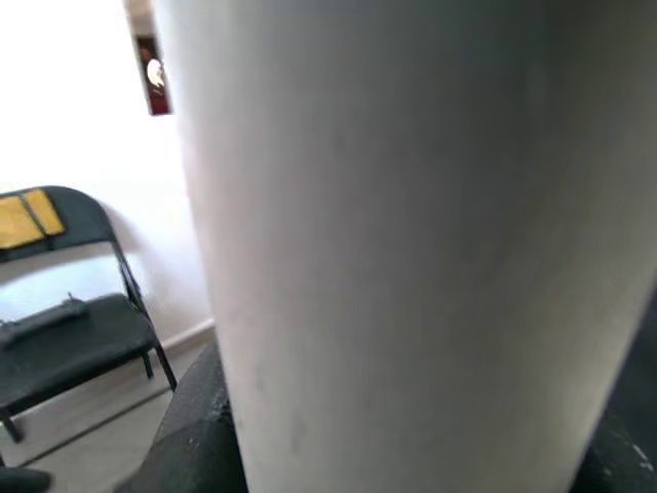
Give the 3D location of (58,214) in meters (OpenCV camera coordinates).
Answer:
(-0.748, -0.077, 1.138)

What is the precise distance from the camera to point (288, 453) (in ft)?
0.198

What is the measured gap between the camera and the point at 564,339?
51 millimetres

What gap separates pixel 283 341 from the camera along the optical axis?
54mm

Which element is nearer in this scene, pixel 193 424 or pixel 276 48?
pixel 276 48

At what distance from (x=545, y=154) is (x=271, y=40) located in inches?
1.17

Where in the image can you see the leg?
[412,236]

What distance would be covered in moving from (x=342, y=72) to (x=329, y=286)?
0.077ft

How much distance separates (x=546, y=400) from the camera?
0.055m

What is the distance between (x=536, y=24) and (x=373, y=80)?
16mm

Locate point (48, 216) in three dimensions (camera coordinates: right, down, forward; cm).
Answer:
(-76.4, -7.0, 112.6)

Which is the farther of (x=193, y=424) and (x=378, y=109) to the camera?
(x=193, y=424)

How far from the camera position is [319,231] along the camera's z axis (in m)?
0.047

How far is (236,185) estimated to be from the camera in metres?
0.049

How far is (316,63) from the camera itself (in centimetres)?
4.1

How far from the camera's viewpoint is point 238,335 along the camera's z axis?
0.058 meters
